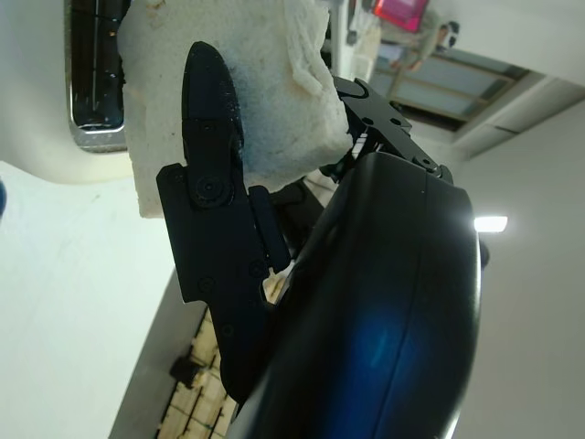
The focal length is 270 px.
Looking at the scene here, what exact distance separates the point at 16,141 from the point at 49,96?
27 millimetres

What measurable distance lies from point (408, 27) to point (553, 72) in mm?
1941

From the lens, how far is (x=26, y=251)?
0.918 feet

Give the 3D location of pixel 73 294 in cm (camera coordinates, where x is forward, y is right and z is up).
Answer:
(35.5, -27.3, -10.4)

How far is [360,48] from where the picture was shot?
1438 mm

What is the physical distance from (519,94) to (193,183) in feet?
13.190

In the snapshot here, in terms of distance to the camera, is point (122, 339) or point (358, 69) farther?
point (358, 69)

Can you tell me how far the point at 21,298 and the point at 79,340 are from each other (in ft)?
0.450

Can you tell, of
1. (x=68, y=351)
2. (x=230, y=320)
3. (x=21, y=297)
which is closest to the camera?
(x=230, y=320)

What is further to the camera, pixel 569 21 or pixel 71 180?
pixel 569 21

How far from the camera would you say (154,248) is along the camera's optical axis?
1.593 feet

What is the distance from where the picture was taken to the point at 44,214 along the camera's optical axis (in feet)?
0.936

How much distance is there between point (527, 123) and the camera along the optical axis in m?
3.176

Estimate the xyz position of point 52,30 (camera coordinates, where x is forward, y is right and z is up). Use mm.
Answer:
(93, -80, 64)

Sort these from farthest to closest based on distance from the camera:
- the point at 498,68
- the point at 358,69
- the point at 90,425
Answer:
the point at 498,68 → the point at 358,69 → the point at 90,425

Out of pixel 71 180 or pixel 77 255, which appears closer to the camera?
pixel 71 180

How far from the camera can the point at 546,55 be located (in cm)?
212.8

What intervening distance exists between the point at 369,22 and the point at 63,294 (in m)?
1.603

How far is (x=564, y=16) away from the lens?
5.896 feet

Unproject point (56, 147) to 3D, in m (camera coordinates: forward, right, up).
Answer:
(0.110, -0.092, 0.027)

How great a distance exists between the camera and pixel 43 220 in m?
0.286

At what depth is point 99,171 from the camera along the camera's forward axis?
0.455 ft
